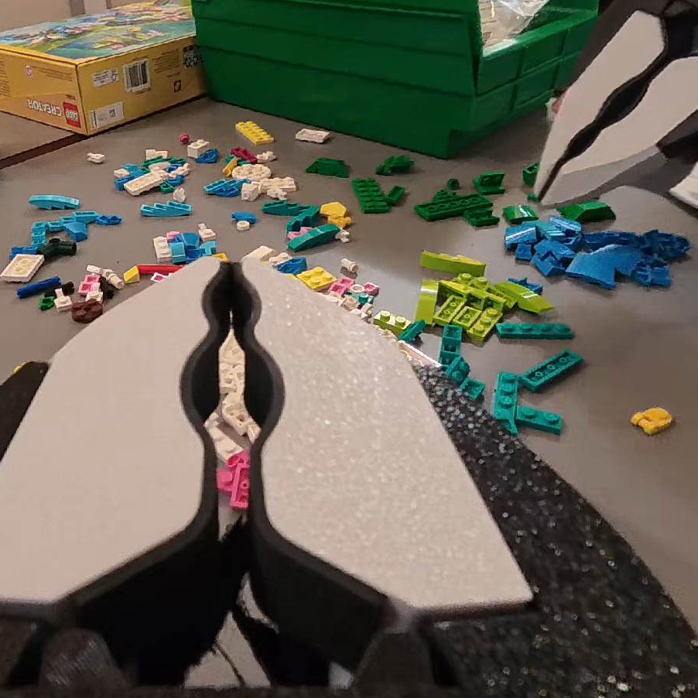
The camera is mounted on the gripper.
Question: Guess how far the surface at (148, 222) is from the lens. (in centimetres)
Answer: 37.9 centimetres

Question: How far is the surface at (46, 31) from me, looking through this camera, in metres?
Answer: 0.545 metres

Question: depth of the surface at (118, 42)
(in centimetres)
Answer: 51.7 centimetres

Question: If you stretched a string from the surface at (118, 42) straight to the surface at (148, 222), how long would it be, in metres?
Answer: 0.254 metres

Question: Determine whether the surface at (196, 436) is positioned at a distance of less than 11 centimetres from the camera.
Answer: yes

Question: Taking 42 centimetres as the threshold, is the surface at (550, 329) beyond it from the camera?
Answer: no

